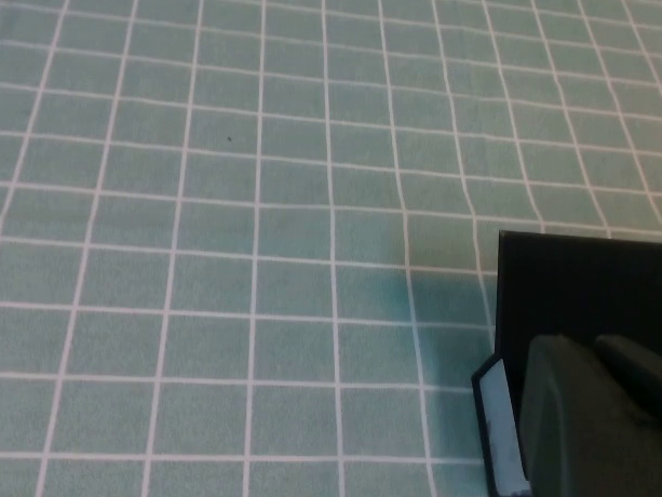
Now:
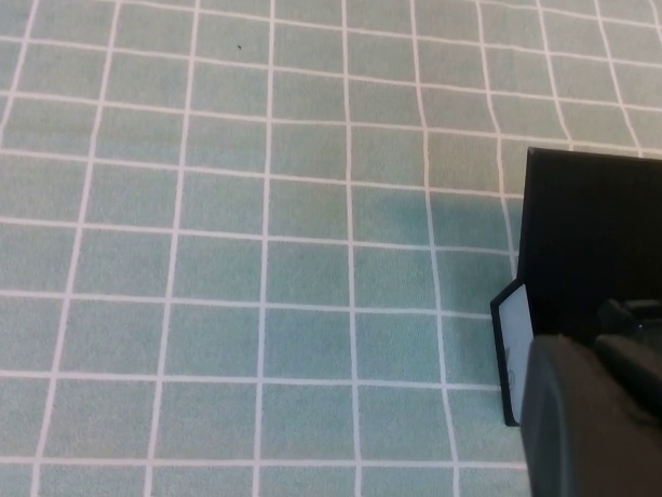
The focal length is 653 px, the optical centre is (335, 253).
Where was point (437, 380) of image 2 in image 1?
[422, 455]
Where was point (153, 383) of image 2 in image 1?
[142, 462]
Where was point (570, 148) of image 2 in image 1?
[542, 229]
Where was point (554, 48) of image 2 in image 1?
[523, 135]
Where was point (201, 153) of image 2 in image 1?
[192, 237]
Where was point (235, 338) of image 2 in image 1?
[223, 416]
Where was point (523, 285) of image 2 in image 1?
[501, 360]
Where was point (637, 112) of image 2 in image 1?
[604, 194]
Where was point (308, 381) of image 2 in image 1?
[294, 458]
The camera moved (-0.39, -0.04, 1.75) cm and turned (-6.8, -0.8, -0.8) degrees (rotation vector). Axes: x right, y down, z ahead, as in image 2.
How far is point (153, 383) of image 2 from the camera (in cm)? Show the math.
In image 1: (142, 462)
Lens distortion: small
Corrected for the turn = (142, 462) rotated by (6.8, 0.8, 0.8) degrees = (155, 376)
Shift in y = 376 - 383 = -7 px, too small to triangulate
Depth ≈ 32.4 cm
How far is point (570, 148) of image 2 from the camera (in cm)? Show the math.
In image 1: (542, 229)
Lens distortion: small
Corrected for the turn = (542, 229) rotated by (6.8, 0.8, 0.8) degrees = (555, 153)
Shift in x = 555 - 570 = -15 px
Pixels from centre = 555 - 335 = 220 px
Depth = (focal length * move right - pixels from centre * move ahead) / shift = (653 * (-0.39) - 220 * 1.75) / (-15) = (-254.67 - 385) / (-15) = -639.67 / (-15) = 42.6 cm
